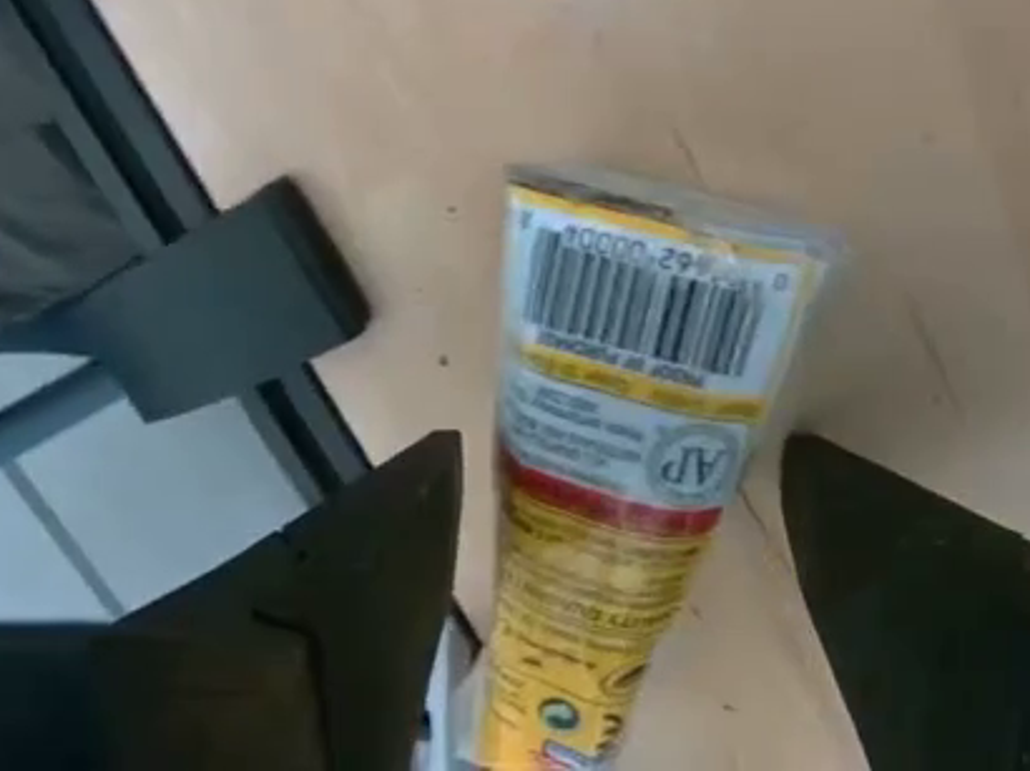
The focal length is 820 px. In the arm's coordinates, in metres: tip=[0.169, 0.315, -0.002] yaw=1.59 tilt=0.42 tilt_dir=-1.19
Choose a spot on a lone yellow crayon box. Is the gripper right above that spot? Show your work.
Lone yellow crayon box: at (634, 408)
Spot straight below the gripper: (643, 460)
Offset right in the picture ~ 0.001 m
Offset up in the picture ~ 0.016 m
Picture right, in the arm's axes = (cos(yaw), sin(yaw)) = (cos(1.59), sin(1.59)) = (-0.019, 1.000)
Picture up, in the arm's axes = (-sin(yaw), cos(yaw)) = (-1.000, -0.019)
Move = offset right * picture right + offset up * picture up = 0.001 * (-0.019, 1.000) + 0.016 * (-1.000, -0.019) = (-0.016, 0.001) m
New position = tip + move = (0.169, 0.315) + (-0.016, 0.001) = (0.153, 0.316) m
Length of the move = sqrt((-0.016)**2 + 0.001**2) = 0.016 m
Lined up (within 0.02 m)? 0.016 < 0.02, so yes
